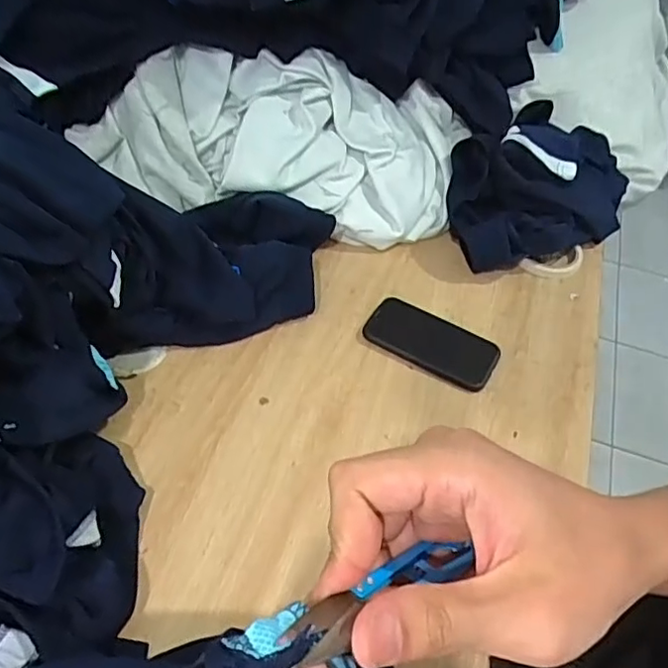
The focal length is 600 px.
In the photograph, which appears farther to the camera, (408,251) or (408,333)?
(408,251)

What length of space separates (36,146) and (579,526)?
539mm

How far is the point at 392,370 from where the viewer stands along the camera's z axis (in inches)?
26.92

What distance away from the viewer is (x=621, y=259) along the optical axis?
6.961 ft

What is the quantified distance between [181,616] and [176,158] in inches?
21.21

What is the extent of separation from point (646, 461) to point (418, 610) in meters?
1.655

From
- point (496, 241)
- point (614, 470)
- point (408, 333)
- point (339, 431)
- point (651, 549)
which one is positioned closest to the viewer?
point (651, 549)

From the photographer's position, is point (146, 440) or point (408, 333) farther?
point (408, 333)

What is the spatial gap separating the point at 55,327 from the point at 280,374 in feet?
0.793

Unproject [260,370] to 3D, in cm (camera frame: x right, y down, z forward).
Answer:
(-8.2, 4.0, 66.8)

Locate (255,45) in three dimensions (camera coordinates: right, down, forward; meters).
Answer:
(-0.100, -0.368, 0.766)

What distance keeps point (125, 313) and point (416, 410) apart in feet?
1.089

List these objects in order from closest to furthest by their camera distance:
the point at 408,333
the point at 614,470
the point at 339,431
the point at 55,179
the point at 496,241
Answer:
the point at 55,179 → the point at 339,431 → the point at 408,333 → the point at 496,241 → the point at 614,470

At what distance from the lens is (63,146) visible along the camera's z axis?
57.9 cm

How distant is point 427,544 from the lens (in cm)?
25.9

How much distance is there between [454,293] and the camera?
2.542ft

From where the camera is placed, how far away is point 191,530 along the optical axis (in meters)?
0.538

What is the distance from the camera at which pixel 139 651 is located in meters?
0.462

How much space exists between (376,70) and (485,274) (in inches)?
12.75

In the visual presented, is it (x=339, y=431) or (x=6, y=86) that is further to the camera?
(x=6, y=86)

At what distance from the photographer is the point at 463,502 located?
0.717 ft

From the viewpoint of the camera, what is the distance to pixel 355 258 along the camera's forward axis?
2.668ft

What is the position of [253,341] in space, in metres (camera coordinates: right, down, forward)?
(-0.094, 0.009, 0.696)
